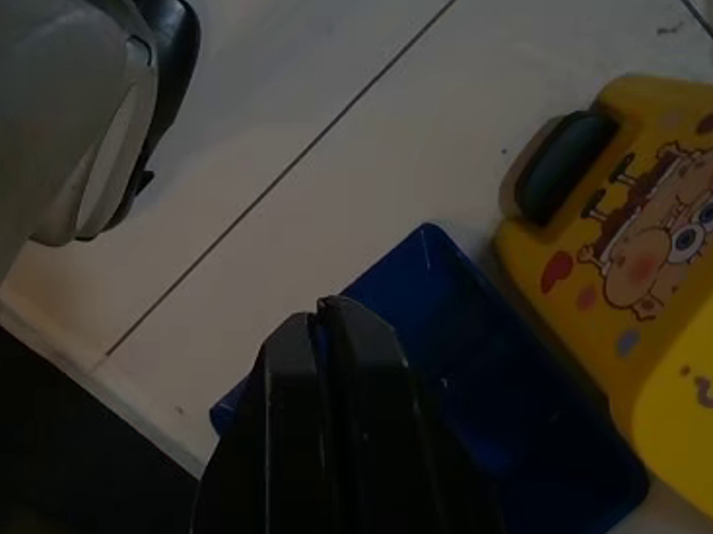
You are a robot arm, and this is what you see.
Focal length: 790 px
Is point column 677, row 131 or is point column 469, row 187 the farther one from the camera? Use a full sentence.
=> Between point column 677, row 131 and point column 469, row 187, the more distant from the lens is point column 469, row 187.
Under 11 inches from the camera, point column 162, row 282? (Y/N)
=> N.
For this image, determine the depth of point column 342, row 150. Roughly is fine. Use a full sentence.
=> The range from the camera to point column 342, row 150 is 26 inches.
